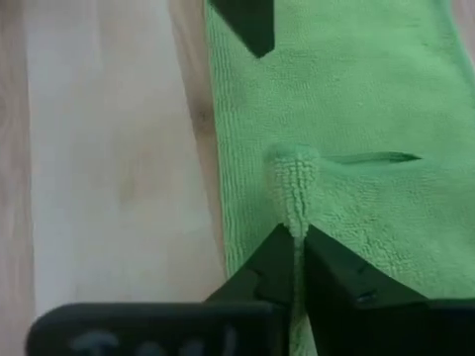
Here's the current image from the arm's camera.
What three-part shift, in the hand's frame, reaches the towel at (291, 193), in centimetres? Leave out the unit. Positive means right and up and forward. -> [-0.1, 1.6, -0.1]
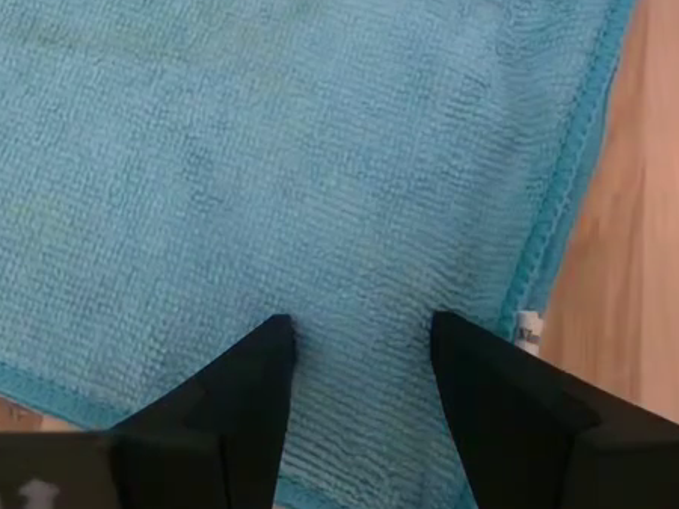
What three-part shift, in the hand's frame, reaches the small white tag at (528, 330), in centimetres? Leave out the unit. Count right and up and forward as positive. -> [3.7, 0.3, -0.2]
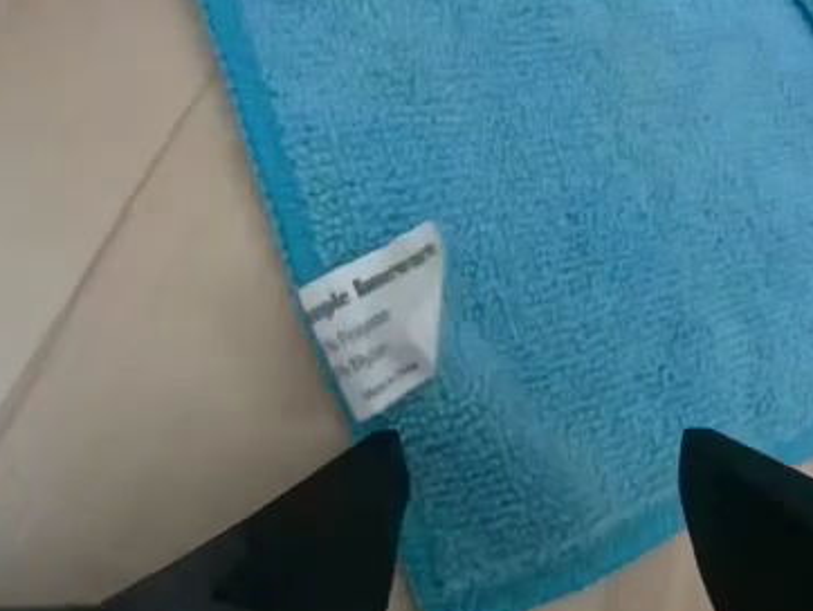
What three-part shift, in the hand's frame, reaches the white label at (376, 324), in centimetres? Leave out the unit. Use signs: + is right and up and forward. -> [-2.3, 2.1, 0.4]
